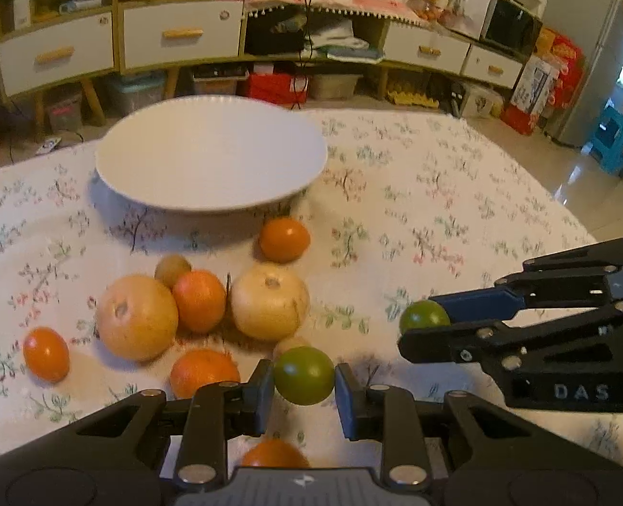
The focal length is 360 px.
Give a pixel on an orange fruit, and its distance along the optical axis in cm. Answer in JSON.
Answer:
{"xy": [274, 453], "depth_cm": 15.1}

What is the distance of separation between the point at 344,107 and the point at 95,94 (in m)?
0.905

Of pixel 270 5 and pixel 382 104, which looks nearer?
pixel 270 5

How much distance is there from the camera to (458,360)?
14.7 cm

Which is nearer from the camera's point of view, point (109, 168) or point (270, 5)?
point (109, 168)

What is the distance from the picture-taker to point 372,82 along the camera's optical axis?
4.778 feet

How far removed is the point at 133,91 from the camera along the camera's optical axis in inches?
38.02

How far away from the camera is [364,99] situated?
1.413m

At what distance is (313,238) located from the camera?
0.986 ft

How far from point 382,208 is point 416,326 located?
0.190 m

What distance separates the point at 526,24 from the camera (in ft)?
4.175

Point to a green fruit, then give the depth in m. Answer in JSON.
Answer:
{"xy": [303, 376], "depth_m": 0.150}

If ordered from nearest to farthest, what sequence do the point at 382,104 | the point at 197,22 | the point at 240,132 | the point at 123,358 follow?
the point at 123,358 < the point at 240,132 < the point at 197,22 < the point at 382,104

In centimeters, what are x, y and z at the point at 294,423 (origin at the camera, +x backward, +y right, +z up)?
(-18.9, -0.9, -9.8)

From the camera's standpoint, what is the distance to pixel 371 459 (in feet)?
0.586

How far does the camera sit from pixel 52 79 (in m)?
0.764

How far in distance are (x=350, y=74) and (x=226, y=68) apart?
49.3 centimetres

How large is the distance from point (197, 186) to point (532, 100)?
6.493 ft

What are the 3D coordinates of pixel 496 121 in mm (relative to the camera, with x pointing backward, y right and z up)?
(-1718, 1029, 758)
